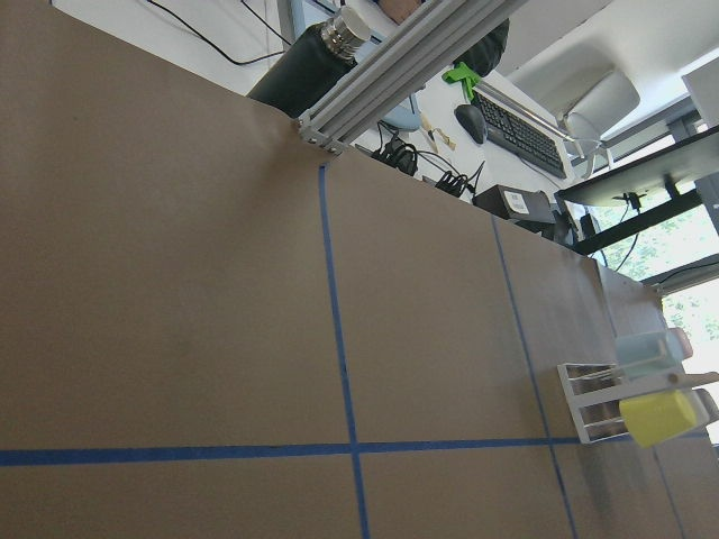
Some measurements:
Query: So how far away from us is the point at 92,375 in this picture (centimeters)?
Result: About 38.0 centimeters
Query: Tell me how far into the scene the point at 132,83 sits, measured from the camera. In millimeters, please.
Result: About 499 millimeters
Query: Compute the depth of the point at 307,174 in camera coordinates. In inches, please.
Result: About 24.2 inches
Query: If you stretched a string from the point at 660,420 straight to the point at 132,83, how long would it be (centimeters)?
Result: About 83.3 centimeters
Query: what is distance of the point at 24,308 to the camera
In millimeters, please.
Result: About 367 millimeters
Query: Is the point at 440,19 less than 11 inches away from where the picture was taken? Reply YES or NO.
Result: NO
